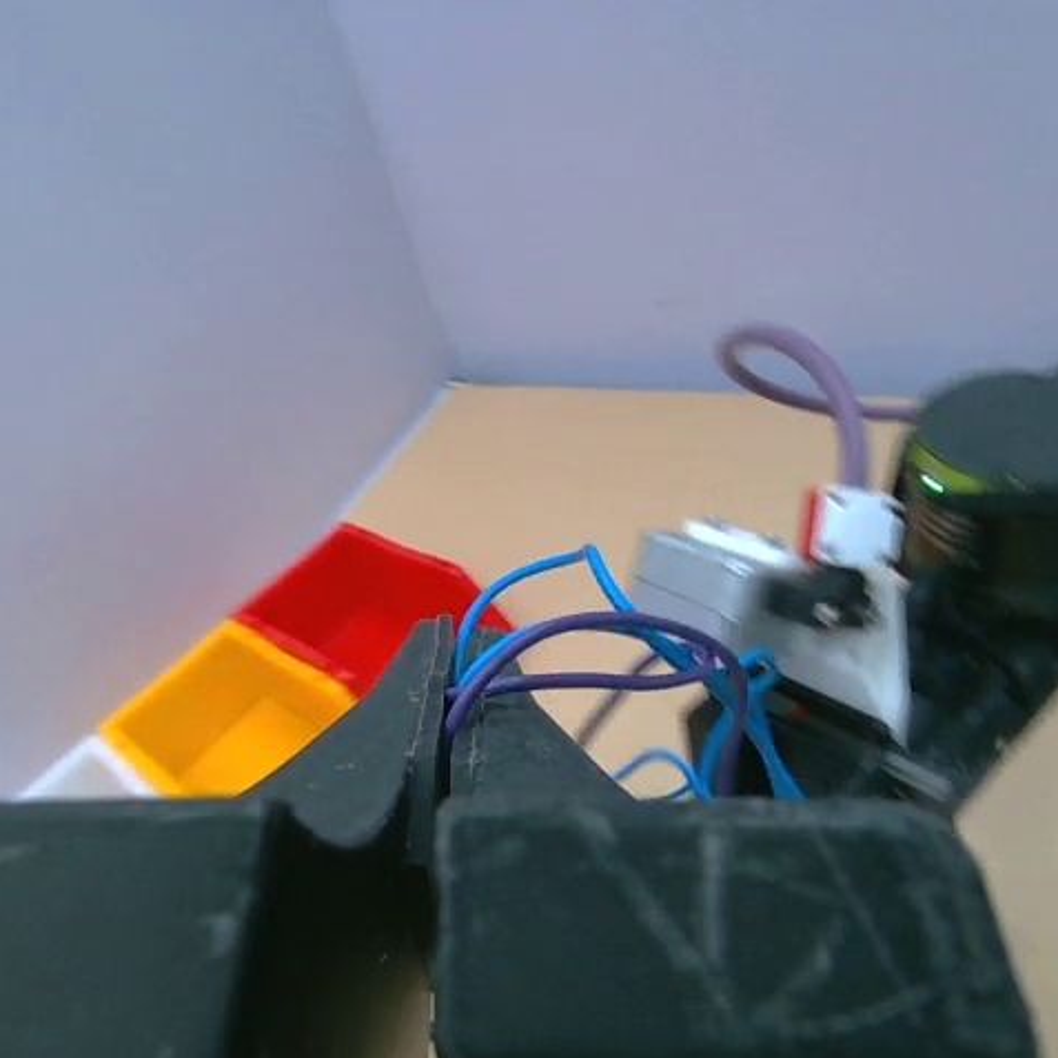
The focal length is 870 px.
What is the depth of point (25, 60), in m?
0.54
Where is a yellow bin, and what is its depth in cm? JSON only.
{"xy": [236, 708], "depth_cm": 65.7}
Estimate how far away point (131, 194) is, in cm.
61.1
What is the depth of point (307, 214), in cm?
74.8
